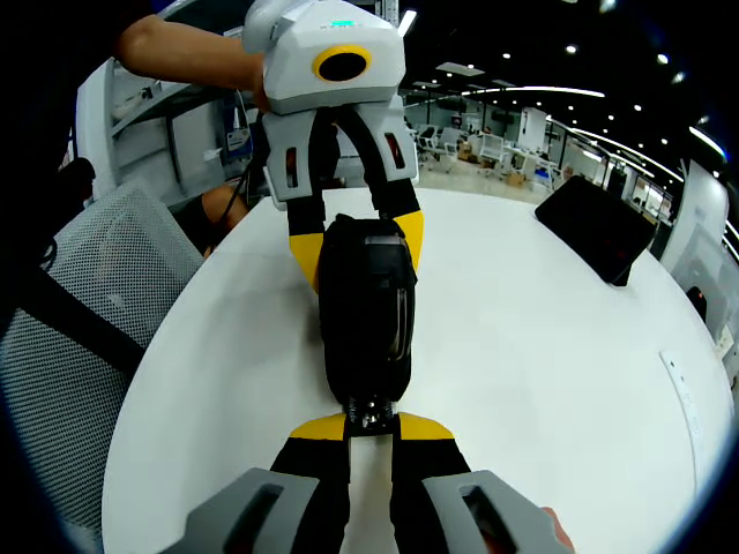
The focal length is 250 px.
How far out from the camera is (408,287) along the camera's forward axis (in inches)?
4.33

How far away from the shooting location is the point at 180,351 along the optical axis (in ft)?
0.526

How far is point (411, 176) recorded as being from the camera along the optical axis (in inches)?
5.61

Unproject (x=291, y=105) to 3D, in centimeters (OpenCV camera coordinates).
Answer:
(-4.7, -10.9, 10.6)

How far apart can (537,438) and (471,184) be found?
3453 mm

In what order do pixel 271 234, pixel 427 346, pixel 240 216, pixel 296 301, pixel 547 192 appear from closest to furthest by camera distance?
pixel 427 346, pixel 296 301, pixel 271 234, pixel 240 216, pixel 547 192

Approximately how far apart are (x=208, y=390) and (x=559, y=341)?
29.2 centimetres

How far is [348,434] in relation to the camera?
8.6cm

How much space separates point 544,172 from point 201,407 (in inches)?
189.68

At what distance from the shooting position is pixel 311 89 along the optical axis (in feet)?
0.314

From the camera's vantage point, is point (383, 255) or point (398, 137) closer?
point (383, 255)

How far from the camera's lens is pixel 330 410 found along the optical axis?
0.449 feet

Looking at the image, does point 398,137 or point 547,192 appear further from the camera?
point 547,192

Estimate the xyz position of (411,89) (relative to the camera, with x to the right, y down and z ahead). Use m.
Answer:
(0.876, -4.510, 3.964)

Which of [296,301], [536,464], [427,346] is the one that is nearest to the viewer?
[536,464]

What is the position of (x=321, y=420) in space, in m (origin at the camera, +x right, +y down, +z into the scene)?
(-0.021, 0.054, 0.092)

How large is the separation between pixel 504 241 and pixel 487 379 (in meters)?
0.231

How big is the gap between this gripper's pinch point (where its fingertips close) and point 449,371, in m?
0.060

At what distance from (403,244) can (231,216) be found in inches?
37.43

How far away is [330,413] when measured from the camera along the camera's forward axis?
0.135 meters

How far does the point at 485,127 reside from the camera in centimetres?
409.0

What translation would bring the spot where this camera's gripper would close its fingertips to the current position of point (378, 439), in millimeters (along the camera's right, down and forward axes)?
(-1, 21, -4)

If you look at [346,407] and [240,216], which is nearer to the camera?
[346,407]

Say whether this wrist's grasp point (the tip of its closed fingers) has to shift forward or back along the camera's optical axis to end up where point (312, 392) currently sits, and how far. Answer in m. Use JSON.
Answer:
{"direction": "forward", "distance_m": 0.020}

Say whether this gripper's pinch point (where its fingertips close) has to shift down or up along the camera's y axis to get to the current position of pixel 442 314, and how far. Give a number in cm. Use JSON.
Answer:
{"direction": "up", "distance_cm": 4.4}

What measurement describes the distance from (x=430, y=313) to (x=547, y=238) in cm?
30.5

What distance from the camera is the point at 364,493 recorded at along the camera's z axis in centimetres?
9.8
